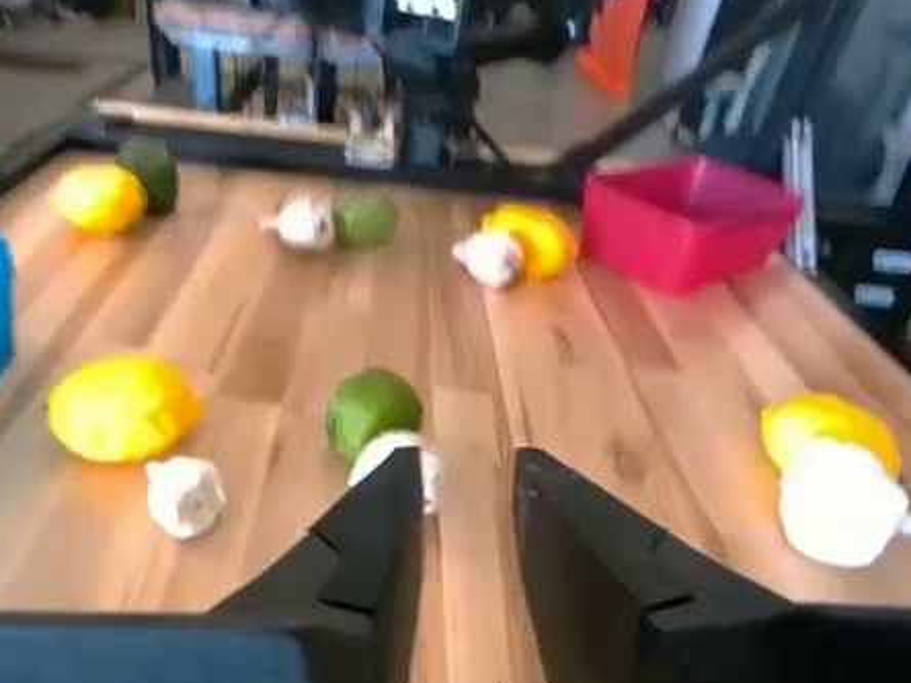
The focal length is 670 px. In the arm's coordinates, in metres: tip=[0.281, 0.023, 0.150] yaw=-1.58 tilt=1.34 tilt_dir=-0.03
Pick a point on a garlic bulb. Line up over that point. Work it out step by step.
Garlic bulb: pixel (185, 491)
Going straight down, the gripper lands: below the picture
Gap right in the picture ≈ -0.097 m
Gap up in the picture ≈ 0.125 m
Picture right, in the arm's axes = (cos(yaw), sin(yaw)) = (cos(-1.58), sin(-1.58)) = (-0.009, -1.000)
Picture up, in the arm's axes = (-sin(yaw), cos(yaw)) = (1.000, -0.009)
Move = gap right * picture right + gap up * picture up = -0.097 * (-0.009, -1.000) + 0.125 * (1.000, -0.009) = (0.126, 0.096) m
Target = tip + move = (0.281, 0.023) + (0.126, 0.096) = (0.407, 0.119) m
Distance to move = sqrt(0.126^2 + 0.096^2) = 0.158 m
Already lined up (within 0.02 m)? 0.158 >= 0.02, so no
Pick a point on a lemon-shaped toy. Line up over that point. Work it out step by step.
Lemon-shaped toy: pixel (126, 403)
Going straight down, the gripper lands: below the picture
Gap right in the picture ≈ -0.137 m
Gap up in the picture ≈ 0.170 m
Picture right, in the arm's axes = (cos(yaw), sin(yaw)) = (cos(-1.58), sin(-1.58)) = (-0.009, -1.000)
Picture up, in the arm's axes = (-sin(yaw), cos(yaw)) = (1.000, -0.009)
Move = gap right * picture right + gap up * picture up = -0.137 * (-0.009, -1.000) + 0.170 * (1.000, -0.009) = (0.171, 0.135) m
Target = tip + move = (0.281, 0.023) + (0.171, 0.135) = (0.452, 0.158) m
Distance to move = sqrt(0.171^2 + 0.135^2) = 0.218 m
Already lined up (within 0.02 m)? 0.218 >= 0.02, so no
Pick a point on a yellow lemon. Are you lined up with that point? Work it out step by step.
Yellow lemon: pixel (817, 415)
Going straight down, the gripper lands: below the picture
Gap right in the picture ≈ 0.219 m
Gap up in the picture ≈ 0.204 m
Picture right, in the arm's axes = (cos(yaw), sin(yaw)) = (cos(-1.58), sin(-1.58)) = (-0.009, -1.000)
Picture up, in the arm's axes = (-sin(yaw), cos(yaw)) = (1.000, -0.009)
Move = gap right * picture right + gap up * picture up = 0.219 * (-0.009, -1.000) + 0.204 * (1.000, -0.009) = (0.202, -0.221) m
Target = tip + move = (0.281, 0.023) + (0.202, -0.221) = (0.483, -0.198) m
Distance to move = sqrt(0.202^2 + (-0.221)^2) = 0.299 m
Lined up (within 0.02 m)? 0.299 >= 0.02, so no
